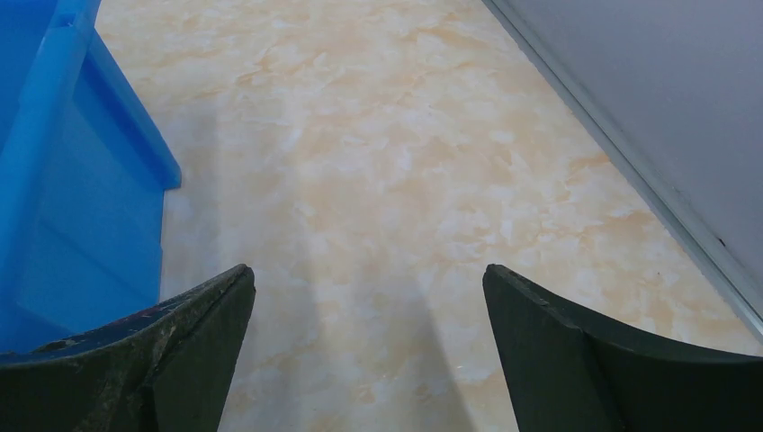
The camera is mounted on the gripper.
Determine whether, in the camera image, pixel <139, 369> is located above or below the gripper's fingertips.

Below

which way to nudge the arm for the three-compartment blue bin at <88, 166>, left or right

Left

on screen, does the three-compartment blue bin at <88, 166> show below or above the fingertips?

Above

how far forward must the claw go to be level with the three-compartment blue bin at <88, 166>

1.6 inches

